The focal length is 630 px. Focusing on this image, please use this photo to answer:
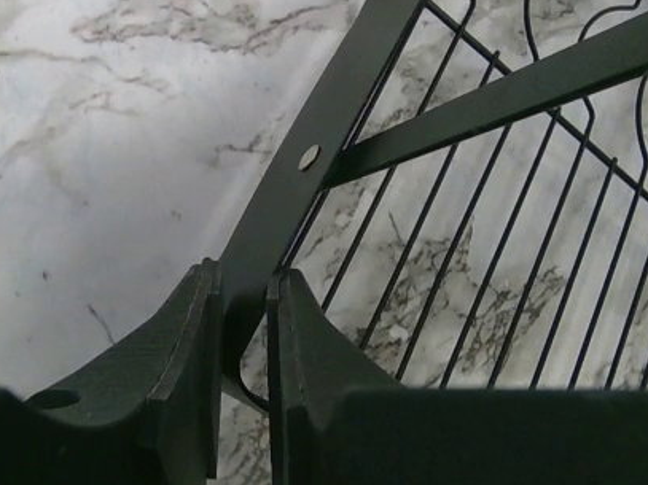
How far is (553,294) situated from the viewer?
27.5 centimetres

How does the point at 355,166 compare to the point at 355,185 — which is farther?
the point at 355,185

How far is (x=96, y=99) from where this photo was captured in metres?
0.189

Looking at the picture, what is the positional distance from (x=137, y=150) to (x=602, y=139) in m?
0.217

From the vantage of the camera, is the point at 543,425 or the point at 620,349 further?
the point at 620,349

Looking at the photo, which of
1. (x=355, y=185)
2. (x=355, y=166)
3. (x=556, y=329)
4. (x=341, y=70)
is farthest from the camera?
(x=556, y=329)

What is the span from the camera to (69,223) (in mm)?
183

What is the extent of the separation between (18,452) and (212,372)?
0.074 meters

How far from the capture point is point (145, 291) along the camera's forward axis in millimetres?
193

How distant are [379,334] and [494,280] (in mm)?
59

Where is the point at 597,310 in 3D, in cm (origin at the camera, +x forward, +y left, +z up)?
(28.6, -12.1, -3.0)

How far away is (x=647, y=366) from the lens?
0.299 m

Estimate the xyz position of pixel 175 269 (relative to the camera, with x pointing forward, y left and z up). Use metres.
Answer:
(0.198, 0.048, -0.009)

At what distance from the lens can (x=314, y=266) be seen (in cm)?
22.2

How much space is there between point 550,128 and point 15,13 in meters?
0.220

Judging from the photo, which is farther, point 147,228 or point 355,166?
point 147,228

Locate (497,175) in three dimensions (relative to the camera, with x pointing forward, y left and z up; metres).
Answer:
(0.265, -0.072, 0.028)

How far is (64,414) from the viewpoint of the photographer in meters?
0.066

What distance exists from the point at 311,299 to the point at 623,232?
230 millimetres

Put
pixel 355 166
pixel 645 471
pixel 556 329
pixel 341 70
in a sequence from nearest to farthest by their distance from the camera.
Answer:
1. pixel 645 471
2. pixel 355 166
3. pixel 341 70
4. pixel 556 329

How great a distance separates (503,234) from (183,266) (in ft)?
0.447

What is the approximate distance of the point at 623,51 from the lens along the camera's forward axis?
0.369 feet

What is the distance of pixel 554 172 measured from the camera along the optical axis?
28.1cm
